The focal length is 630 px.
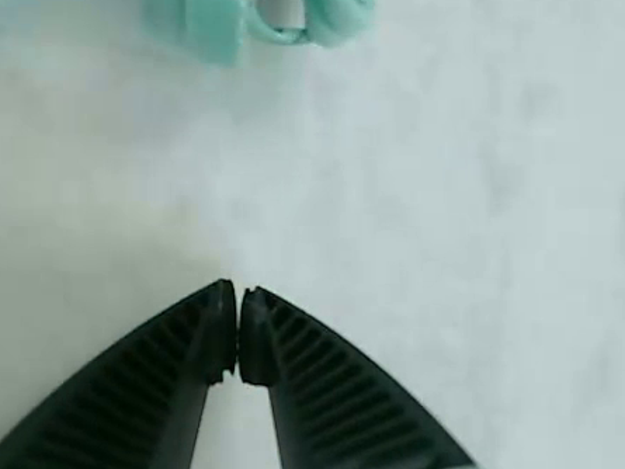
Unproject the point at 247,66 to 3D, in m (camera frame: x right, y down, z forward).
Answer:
(-0.016, -0.042, 0.156)

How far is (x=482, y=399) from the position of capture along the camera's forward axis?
15.7cm

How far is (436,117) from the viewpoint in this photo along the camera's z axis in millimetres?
161

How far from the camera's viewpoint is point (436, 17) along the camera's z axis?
0.163 metres

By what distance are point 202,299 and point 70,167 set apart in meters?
0.050

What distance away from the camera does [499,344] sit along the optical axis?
0.521ft

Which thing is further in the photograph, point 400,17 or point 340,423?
point 400,17

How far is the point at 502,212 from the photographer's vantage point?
162mm

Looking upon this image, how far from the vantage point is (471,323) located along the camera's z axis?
15.8cm

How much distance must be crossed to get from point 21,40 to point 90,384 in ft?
0.296

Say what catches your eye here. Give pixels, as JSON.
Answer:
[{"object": "mint zip pull ring", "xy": [322, 3]}]

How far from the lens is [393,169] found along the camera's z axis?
15.8 cm

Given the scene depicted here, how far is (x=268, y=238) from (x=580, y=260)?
7.9 cm

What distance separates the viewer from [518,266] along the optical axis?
0.529 ft

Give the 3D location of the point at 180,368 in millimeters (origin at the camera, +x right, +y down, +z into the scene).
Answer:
(-22, 23, 106)

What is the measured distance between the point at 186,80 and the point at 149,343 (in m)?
0.071
